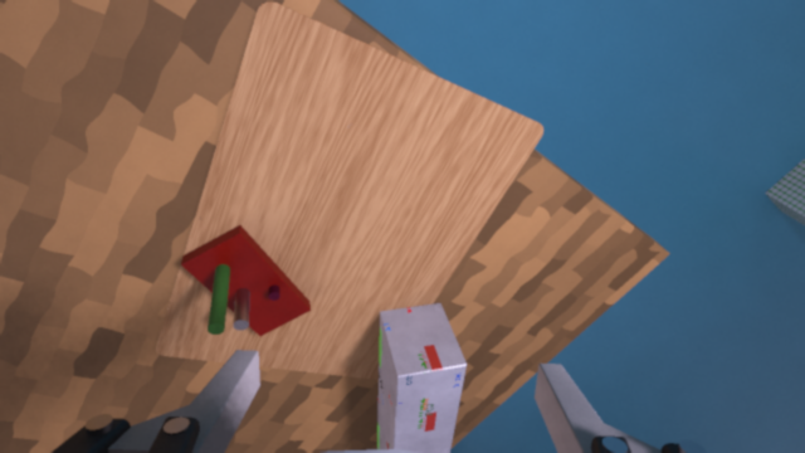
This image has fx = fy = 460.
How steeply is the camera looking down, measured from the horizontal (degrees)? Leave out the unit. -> 52
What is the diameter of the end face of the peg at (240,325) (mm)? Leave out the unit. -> 10
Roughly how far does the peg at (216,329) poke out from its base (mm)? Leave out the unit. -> 56
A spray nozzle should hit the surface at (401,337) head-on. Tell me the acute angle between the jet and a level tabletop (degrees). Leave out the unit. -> 0
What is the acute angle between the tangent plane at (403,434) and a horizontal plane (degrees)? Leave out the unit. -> 0
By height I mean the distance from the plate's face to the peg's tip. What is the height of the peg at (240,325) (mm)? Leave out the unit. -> 32
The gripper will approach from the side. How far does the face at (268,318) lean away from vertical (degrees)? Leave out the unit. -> 90
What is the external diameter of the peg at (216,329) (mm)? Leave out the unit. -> 10
